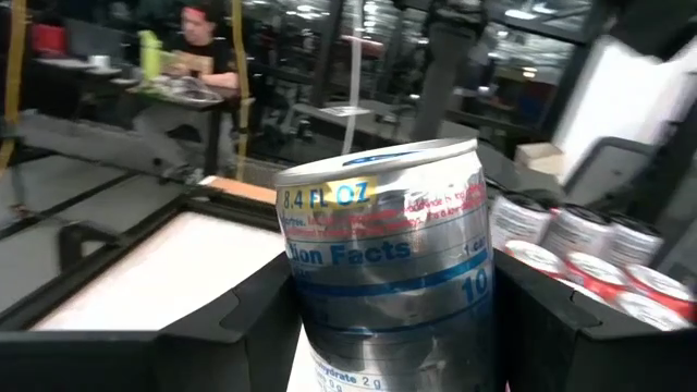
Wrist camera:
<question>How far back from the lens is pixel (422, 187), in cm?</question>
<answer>It's about 7.2 cm away.</answer>
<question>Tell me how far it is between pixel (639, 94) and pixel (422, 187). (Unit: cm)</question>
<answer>~369.1 cm</answer>
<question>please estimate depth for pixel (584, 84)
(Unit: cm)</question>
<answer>I'd estimate 309.9 cm.</answer>
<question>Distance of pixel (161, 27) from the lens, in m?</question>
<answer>Depth: 2.501 m.</answer>
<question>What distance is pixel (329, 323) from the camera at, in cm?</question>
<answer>Depth: 7.9 cm.</answer>
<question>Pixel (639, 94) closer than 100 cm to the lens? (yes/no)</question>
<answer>No</answer>
